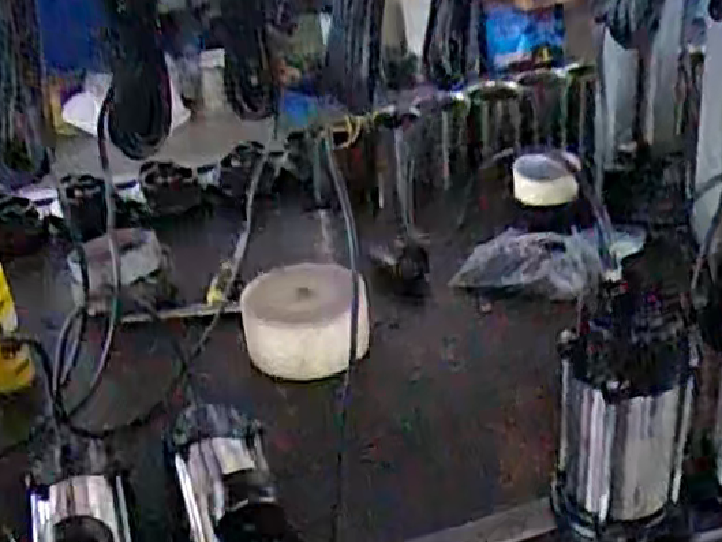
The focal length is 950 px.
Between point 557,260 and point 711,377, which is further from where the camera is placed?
point 557,260

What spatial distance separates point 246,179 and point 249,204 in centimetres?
3.9

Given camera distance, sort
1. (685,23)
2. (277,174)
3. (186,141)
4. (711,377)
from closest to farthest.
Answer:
1. (711,377)
2. (685,23)
3. (277,174)
4. (186,141)

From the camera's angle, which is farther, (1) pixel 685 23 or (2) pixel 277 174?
(2) pixel 277 174

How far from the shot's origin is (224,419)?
0.898 metres

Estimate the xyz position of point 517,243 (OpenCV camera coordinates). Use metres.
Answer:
(0.207, -0.036, 1.247)

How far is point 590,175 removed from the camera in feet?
4.089

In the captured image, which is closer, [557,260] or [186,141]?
[557,260]

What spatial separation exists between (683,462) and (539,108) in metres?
0.704

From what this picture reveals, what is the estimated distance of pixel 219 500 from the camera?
0.722m

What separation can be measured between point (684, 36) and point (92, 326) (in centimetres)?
86.2

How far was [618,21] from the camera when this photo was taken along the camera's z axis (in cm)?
115.8

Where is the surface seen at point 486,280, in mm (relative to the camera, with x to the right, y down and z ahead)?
(172, 13, 1296)

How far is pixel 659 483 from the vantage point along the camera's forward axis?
2.686ft

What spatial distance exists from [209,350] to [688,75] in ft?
2.429

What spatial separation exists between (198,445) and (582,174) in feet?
2.115

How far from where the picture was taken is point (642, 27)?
46.80 inches

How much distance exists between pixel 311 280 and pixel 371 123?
0.316 meters

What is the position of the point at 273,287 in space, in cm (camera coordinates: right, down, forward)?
(-10.3, 2.0, 112.0)

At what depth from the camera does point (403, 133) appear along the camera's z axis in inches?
52.63

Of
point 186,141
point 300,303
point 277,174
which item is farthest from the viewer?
point 186,141

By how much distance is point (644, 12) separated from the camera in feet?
3.859

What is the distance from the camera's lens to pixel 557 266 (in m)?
1.234
